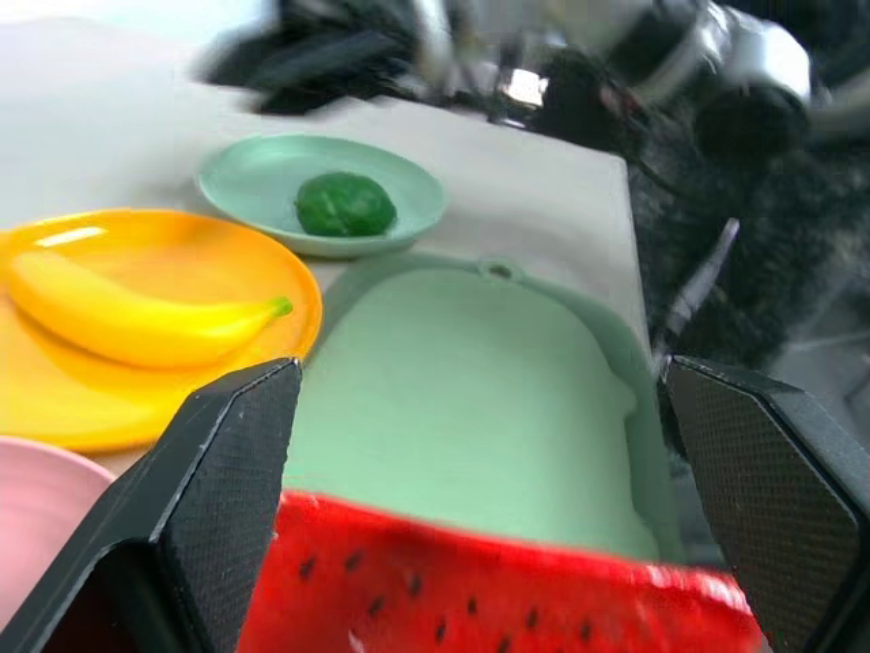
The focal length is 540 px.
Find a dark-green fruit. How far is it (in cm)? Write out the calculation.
Position in the image: (336, 203)
Endpoints: (295, 204), (393, 204)
Apparent size = 393 - 295 = 98 px
Physical size ≈ 7.2 cm
Distance = focal length × physical size / apparent size = 540 × 7.2 / 98 = 39.7 cm
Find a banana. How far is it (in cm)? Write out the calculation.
Position in the image: (123, 325)
Endpoints: (10, 292), (250, 339)
Apparent size = √((250 - 10)² + (339 - 292)²) = 245 px
Physical size ≈ 12.8 cm
Distance = focal length × physical size / apparent size = 540 × 12.8 / 245 = 28.2 cm
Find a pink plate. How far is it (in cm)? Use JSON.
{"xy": [49, 486], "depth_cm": 19.9}
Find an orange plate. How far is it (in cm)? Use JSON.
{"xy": [76, 400], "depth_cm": 25.1}
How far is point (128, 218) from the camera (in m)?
0.361
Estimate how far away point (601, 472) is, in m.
0.266
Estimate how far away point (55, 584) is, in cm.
5.3
